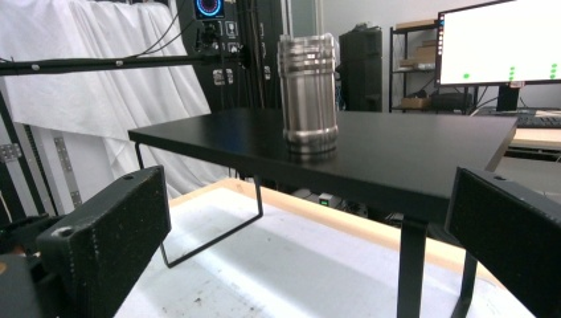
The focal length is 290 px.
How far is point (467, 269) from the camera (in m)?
0.321
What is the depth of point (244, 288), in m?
0.388
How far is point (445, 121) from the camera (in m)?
0.272
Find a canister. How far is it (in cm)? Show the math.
Pixel: (307, 97)
Edges: (282, 100), (333, 97)
Apparent span = sqrt((333 - 282)^2 + (100 - 97)^2) = 51 px
Actual span: about 3.7 cm
Depth = focal length * actual span / apparent span = 290 * 3.7 / 51 = 21.0 cm
